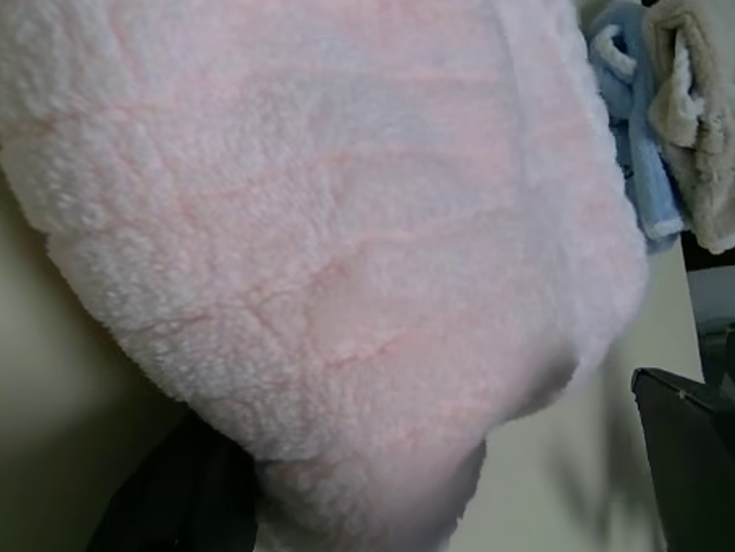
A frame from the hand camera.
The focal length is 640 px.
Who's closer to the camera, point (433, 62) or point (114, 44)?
point (114, 44)
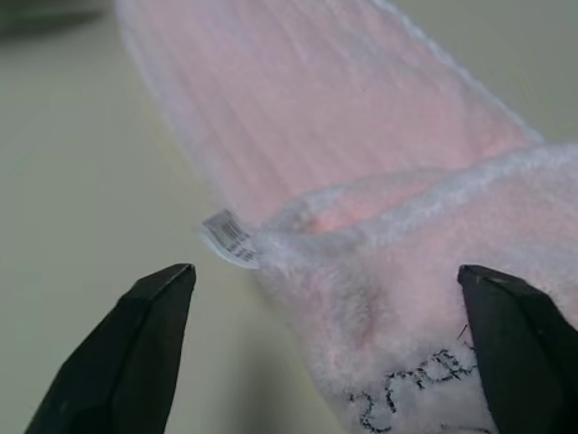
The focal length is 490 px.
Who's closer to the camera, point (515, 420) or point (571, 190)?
point (515, 420)
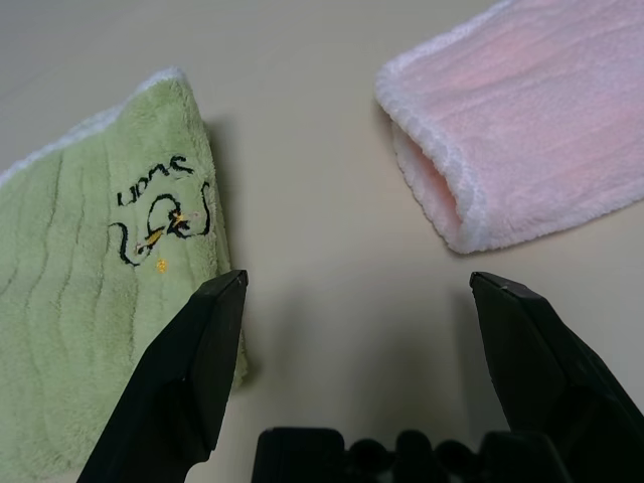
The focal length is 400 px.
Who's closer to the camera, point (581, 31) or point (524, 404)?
point (524, 404)
